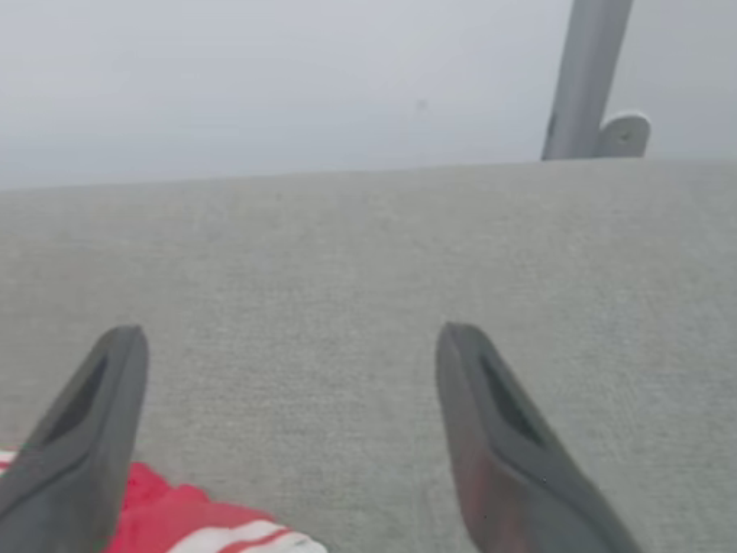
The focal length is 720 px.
1. Find the real distance, not the image one, between the spot at pixel 13,342 and the spot at pixel 270,364. Roughly is fine. Tell me briefly.
Just about 5 inches.
2. Kindly provide the distance between the spot at pixel 81,317 and the spot at pixel 349,381. Roughly is fine. Answer in a sentence.
They're about 5 inches apart.
3. What is the depth value of the spot at pixel 81,317? Roughly is fine. Tell me briefly.
Maybe 13 inches.
4. Which of the spot at pixel 675,54 and the spot at pixel 270,364 is at the front, depth-wise? Answer in a sentence.
The spot at pixel 270,364 is in front.
5. Report the point-to-point distance between the spot at pixel 675,54 and the spot at pixel 251,313. Roughly is fine. Tell me briefly.
Estimated: 19 inches.
